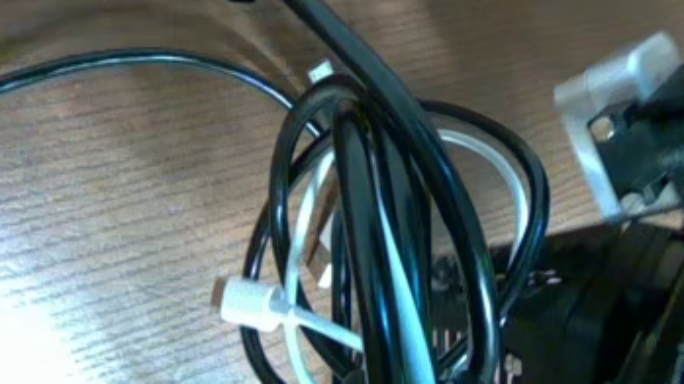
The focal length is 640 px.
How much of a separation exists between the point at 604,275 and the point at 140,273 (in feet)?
0.458

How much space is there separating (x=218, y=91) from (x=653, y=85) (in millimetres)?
132

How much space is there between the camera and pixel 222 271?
0.219 m

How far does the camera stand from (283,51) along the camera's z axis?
21.9cm

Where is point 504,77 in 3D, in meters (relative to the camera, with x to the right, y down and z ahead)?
(0.072, -0.050, 0.273)

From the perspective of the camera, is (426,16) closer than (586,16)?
Yes

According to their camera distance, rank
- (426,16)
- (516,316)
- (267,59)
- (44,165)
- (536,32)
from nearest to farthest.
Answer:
(516,316), (44,165), (267,59), (426,16), (536,32)

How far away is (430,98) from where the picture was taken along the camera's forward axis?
254 mm

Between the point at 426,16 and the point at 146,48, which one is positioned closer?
the point at 146,48

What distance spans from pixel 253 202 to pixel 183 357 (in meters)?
0.055

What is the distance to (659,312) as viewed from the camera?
160mm

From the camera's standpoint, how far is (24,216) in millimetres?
188

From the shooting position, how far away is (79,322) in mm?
199

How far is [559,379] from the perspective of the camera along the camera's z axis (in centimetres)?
16.0

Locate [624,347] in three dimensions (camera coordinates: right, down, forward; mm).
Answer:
(74, 41, 160)

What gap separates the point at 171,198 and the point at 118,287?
0.031m

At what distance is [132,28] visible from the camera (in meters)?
0.195

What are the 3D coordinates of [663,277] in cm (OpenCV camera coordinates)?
(8.9, 2.4, 16.7)

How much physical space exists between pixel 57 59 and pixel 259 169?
2.71 inches

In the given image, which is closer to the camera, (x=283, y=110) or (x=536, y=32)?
(x=283, y=110)

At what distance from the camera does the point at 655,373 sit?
0.147m

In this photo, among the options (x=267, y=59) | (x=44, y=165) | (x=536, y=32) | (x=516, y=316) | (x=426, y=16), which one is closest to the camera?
(x=516, y=316)

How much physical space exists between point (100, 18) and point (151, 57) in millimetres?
17
